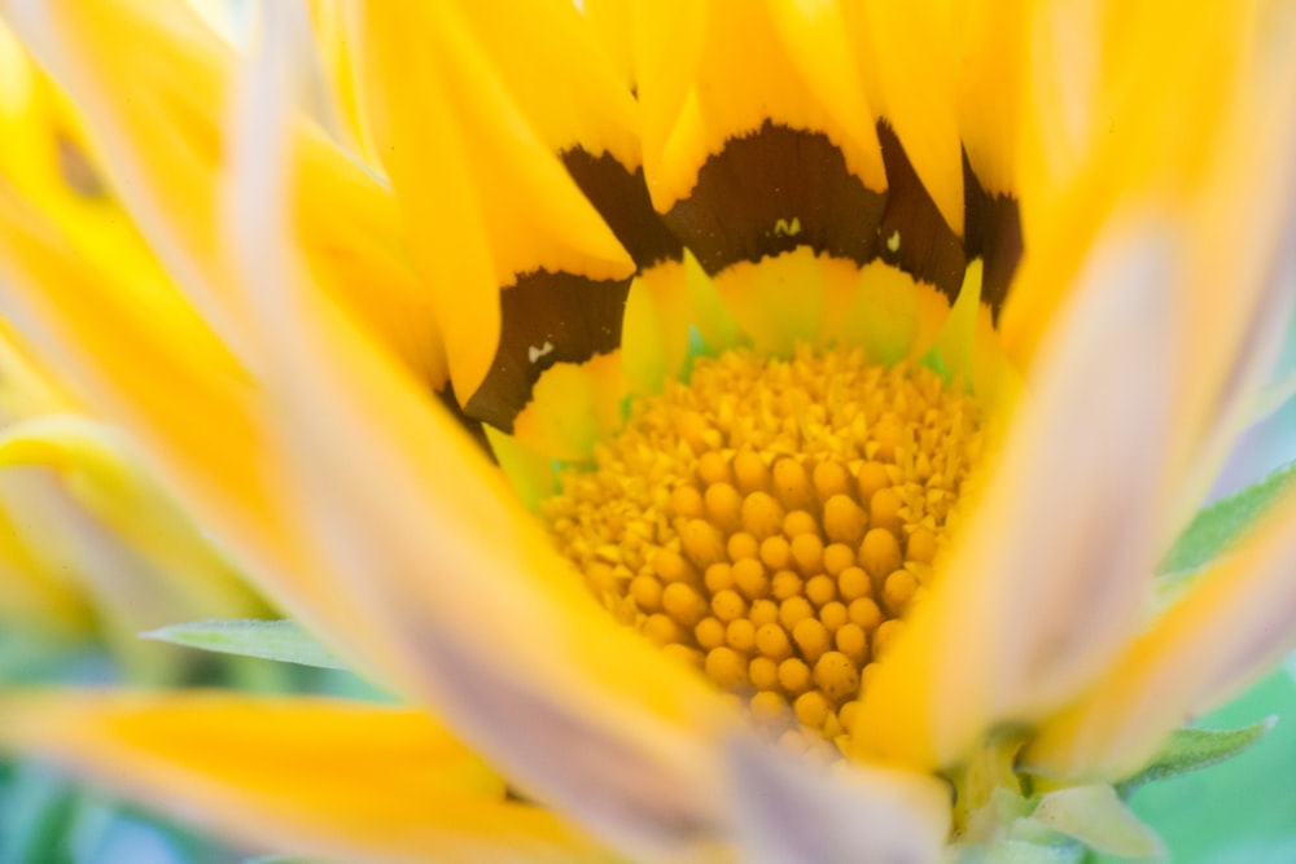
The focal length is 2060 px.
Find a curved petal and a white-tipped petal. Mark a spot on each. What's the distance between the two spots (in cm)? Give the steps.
Curved petal: pixel (460, 548), depth ≈ 6.3 cm
White-tipped petal: pixel (1047, 526), depth ≈ 6.4 cm
Gap in the image plane ≈ 1.8 cm
Depth gap = 6.4 - 6.3 = 0.1 cm
Total distance = sqrt(gap in the image plane^2 + depth gap^2) = sqrt(1.8^2 + 0.1^2) = 1.8 cm
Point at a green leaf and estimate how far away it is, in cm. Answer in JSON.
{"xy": [252, 641], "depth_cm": 8.9}
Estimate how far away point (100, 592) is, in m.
0.113
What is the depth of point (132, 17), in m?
0.089
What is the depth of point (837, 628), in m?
0.096
